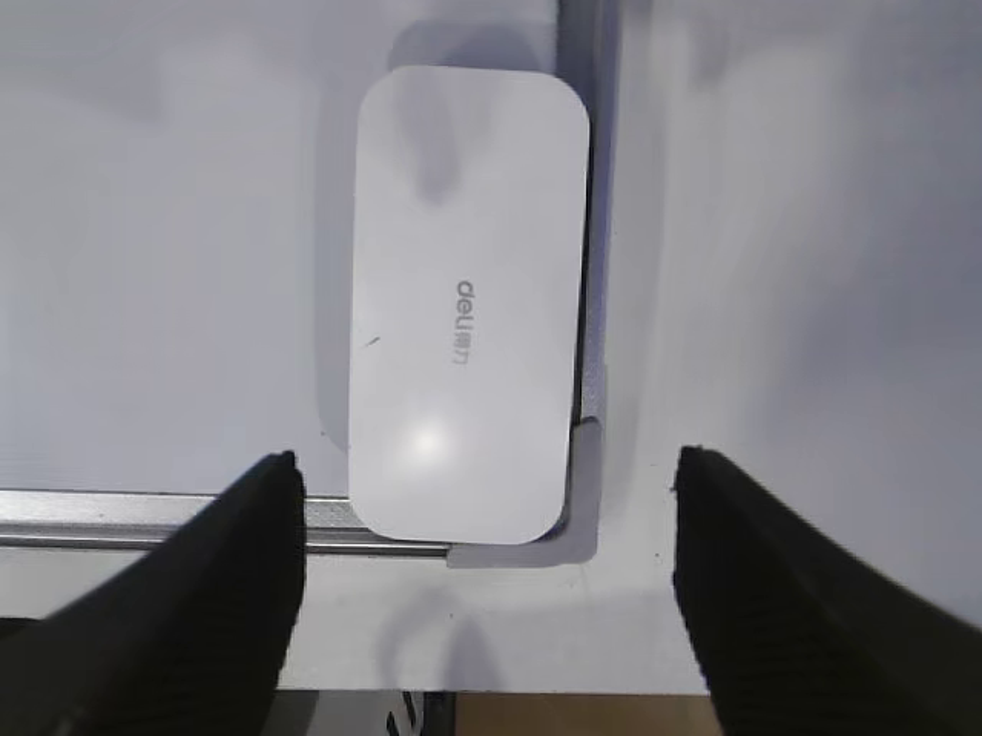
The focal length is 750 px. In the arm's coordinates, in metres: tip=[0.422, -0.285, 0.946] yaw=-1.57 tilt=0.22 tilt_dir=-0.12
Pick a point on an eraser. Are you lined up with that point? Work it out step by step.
Eraser: pixel (467, 301)
Going straight down, the gripper lands at: (472, 371)
Offset right in the picture ≈ -0.002 m
Offset up in the picture ≈ 0.019 m
Picture right, in the arm's axes = (cos(yaw), sin(yaw)) = (cos(-1.57), sin(-1.57)) = (0.001, -1.000)
Picture up, in the arm's axes = (-sin(yaw), cos(yaw)) = (1.000, 0.001)
Move = offset right · picture right + offset up · picture up = -0.002 · (0.001, -1.000) + 0.019 · (1.000, 0.001) = (0.019, 0.002) m
New position = tip + move = (0.422, -0.285) + (0.019, 0.002) = (0.441, -0.283) m
Distance to move = √(0.019² + 0.002²) = 0.019 m
Lined up (within 0.02 m)? 0.019 < 0.02, so yes
